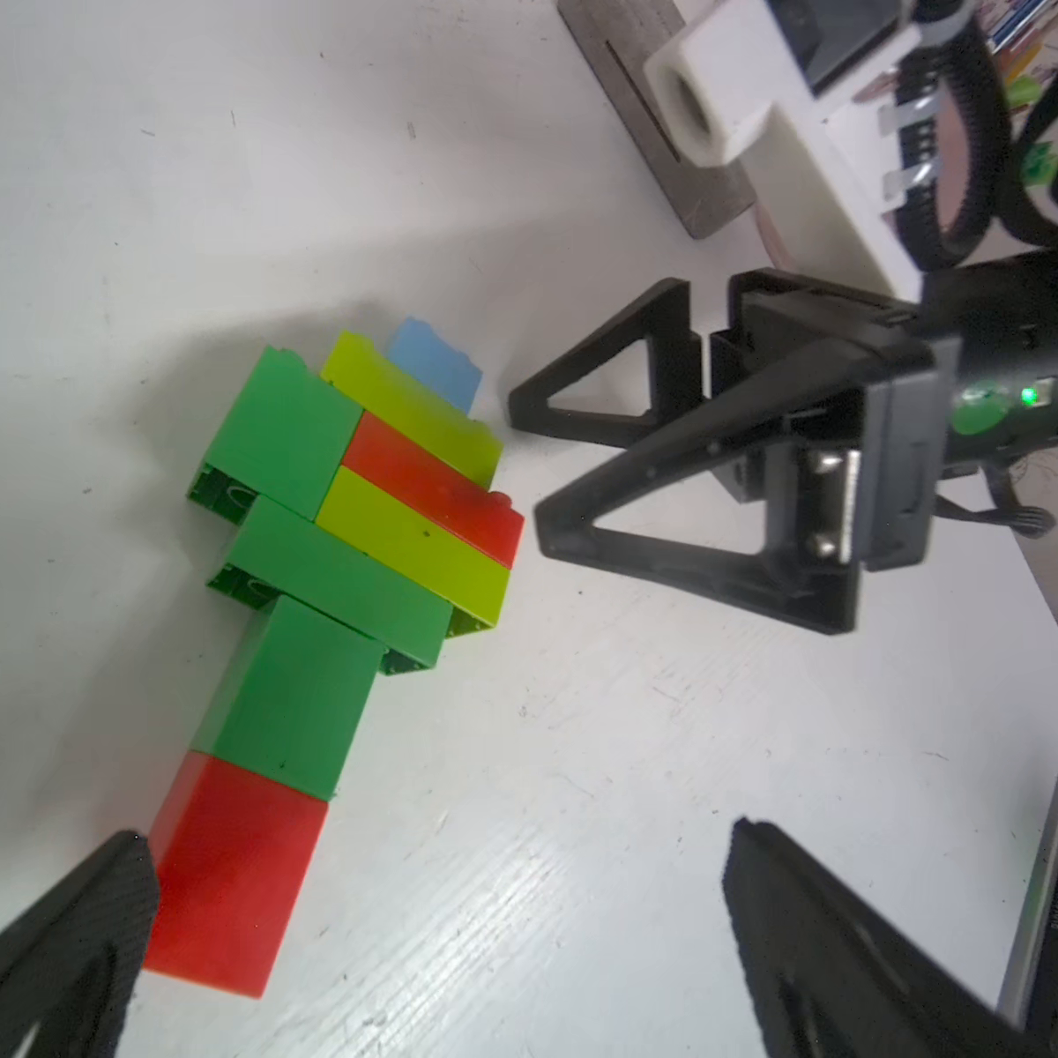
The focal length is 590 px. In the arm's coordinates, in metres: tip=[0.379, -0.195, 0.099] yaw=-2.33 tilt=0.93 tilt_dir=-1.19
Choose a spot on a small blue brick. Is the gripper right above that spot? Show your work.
Small blue brick: pixel (420, 354)
Where the gripper would land: (330, 821)
Error right in the picture ~ 0.023 m
Error up in the picture ~ 0.132 m
Picture right, in the arm's axes = (cos(yaw), sin(yaw)) = (cos(-2.33), sin(-2.33)) = (-0.688, -0.725)
Picture up, in the arm's axes = (-sin(yaw), cos(yaw)) = (0.725, -0.688)
Move = error right * picture right + error up * picture up = 0.023 * (-0.688, -0.725) + 0.132 * (0.725, -0.688) = (0.080, -0.107) m
Goal = tip + move = (0.379, -0.195) + (0.080, -0.107) = (0.459, -0.302) m
Distance to move = sqrt(0.080**2 + (-0.107)**2) = 0.134 m
Lined up (within 0.02 m)? 0.134 >= 0.02, so no
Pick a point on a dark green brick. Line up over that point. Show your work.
Dark green brick: pixel (285, 435)
Where the gripper would land: (330, 821)
Error right in the picture ~ -0.020 m
Error up in the picture ~ 0.091 m
Picture right, in the arm's axes = (cos(yaw), sin(yaw)) = (cos(-2.33), sin(-2.33)) = (-0.688, -0.725)
Picture up, in the arm's axes = (-sin(yaw), cos(yaw)) = (0.725, -0.688)
Move = error right * picture right + error up * picture up = -0.020 * (-0.688, -0.725) + 0.091 * (0.725, -0.688) = (0.080, -0.048) m
Goal = tip + move = (0.379, -0.195) + (0.080, -0.048) = (0.459, -0.243) m
Distance to move = sqrt(0.080**2 + (-0.048)**2) = 0.093 m
Lined up to begin with (within 0.02 m)? 0.093 >= 0.02, so no
